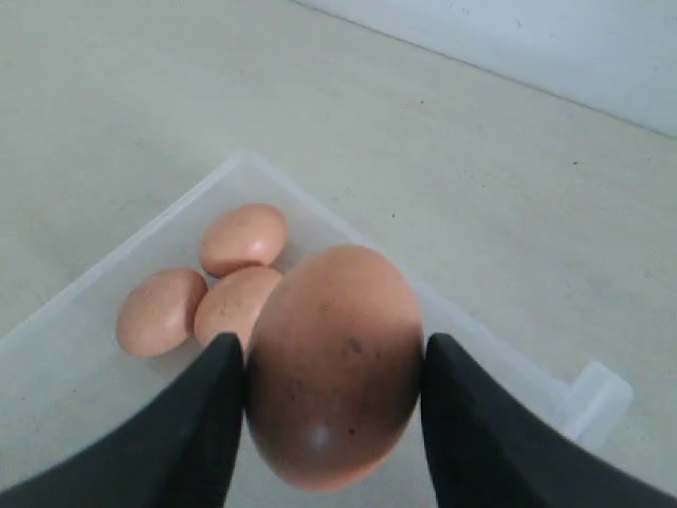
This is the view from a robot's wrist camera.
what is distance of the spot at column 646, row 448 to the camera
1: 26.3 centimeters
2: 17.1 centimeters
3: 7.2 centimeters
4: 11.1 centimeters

1

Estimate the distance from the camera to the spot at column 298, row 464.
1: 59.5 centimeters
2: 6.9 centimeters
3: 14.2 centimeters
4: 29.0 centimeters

2

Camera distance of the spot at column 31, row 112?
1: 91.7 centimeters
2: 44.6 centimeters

2

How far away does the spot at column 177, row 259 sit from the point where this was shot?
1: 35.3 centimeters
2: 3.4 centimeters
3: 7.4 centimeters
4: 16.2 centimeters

1

